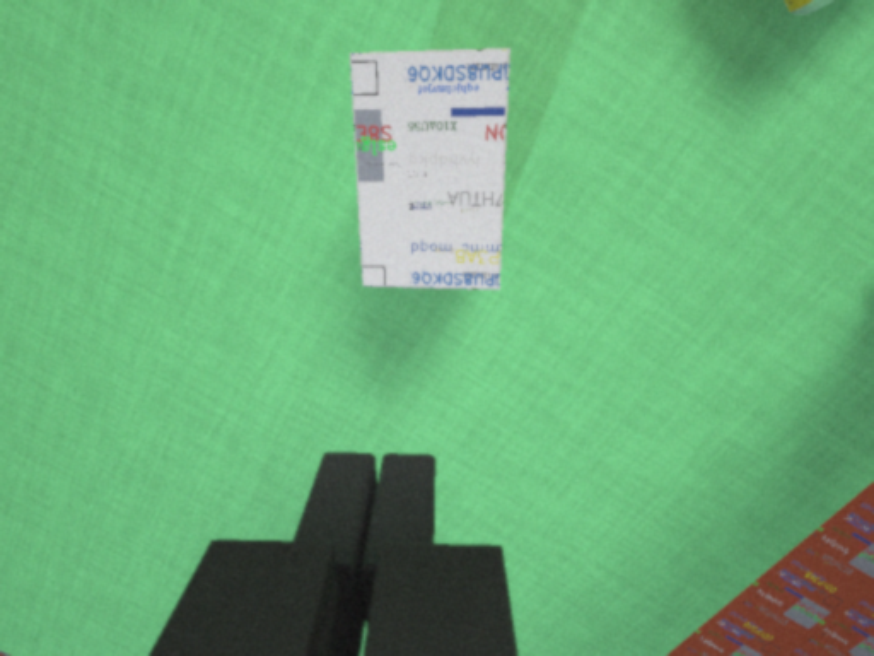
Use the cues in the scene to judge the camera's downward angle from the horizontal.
~70°
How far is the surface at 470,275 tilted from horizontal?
~0°
